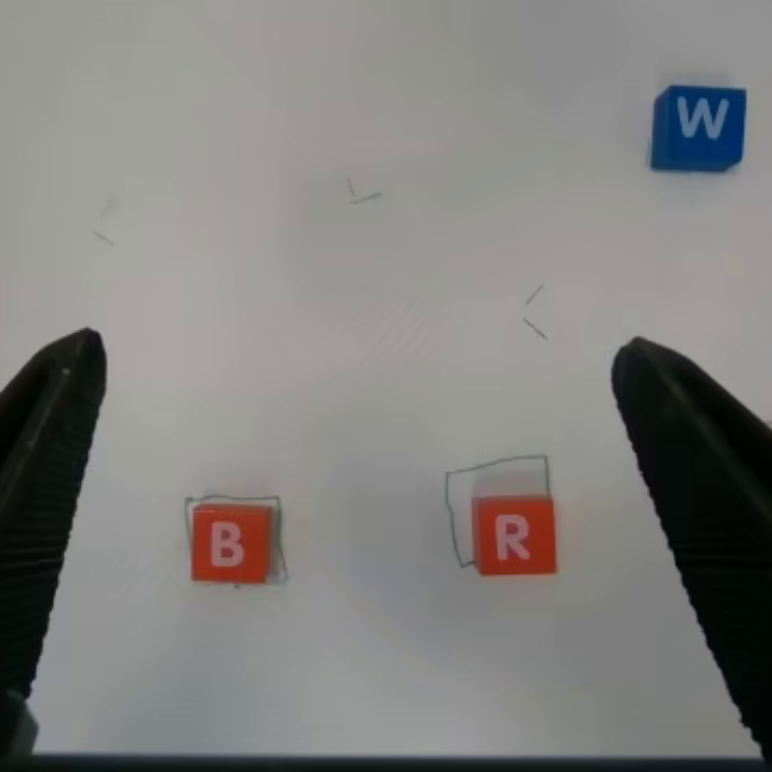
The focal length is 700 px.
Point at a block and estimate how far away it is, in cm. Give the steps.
Pixel: (702, 114)
Endpoints: (696, 169), (701, 86)
Size in pixels = √((701 − 696)² + (169 − 86)²) = 83 px
True size ≈ 3.2 cm
Depth = focal length × true size / size in pixels = 700 × 3.2 / 83 = 27.0 cm
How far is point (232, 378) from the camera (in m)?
0.294
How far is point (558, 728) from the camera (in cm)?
28.1
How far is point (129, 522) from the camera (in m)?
0.294
